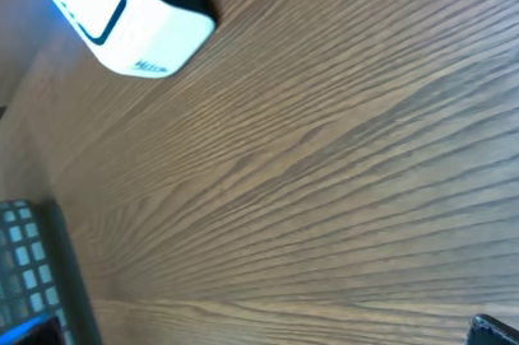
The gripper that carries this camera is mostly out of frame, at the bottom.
gripper has to go left to reach the white scanner at (120, 10)? (yes/no)
=> Yes.
Distance from the jaw tips to the white scanner at (120, 10) along the approach axis?
=> Estimated 24cm.
